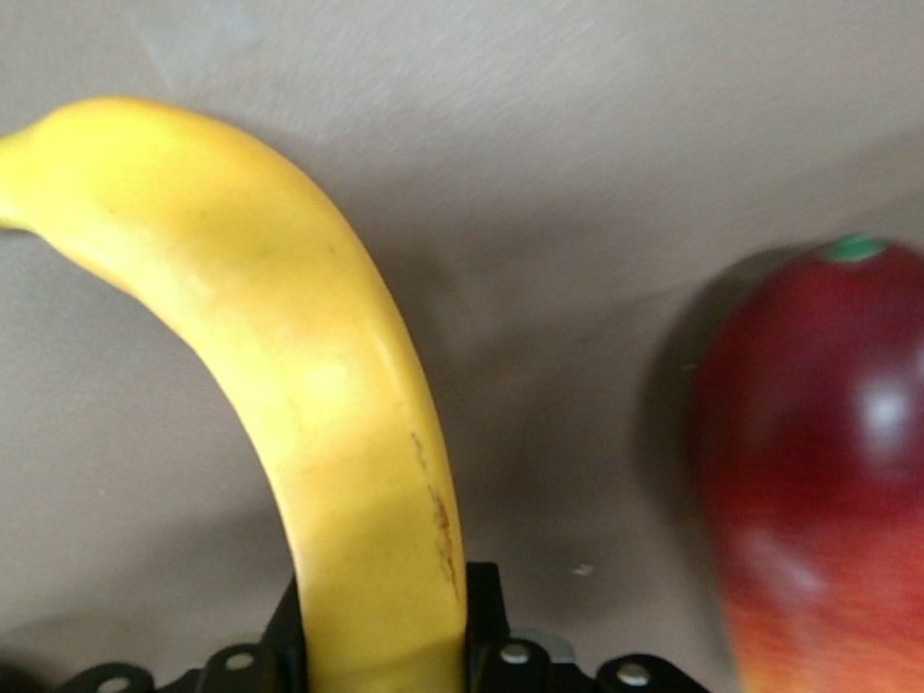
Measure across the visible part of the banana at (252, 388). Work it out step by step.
Actual size ≈ 13.0 cm
Opposite edges: (48, 115), (463, 671)
Apparent size = √((463 - 48)² + (671 - 115)²) = 694 px
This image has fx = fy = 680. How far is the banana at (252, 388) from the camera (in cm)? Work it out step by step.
Distance = focal length × actual size / apparent size = 680 × 13.0 / 694 = 12.7 cm
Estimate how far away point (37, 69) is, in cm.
14.7
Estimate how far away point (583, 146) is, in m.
0.154
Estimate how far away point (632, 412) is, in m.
0.172
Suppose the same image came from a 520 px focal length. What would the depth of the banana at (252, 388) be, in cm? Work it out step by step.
Distance = focal length × actual size / apparent size = 520 × 13.0 / 694 = 9.7 cm
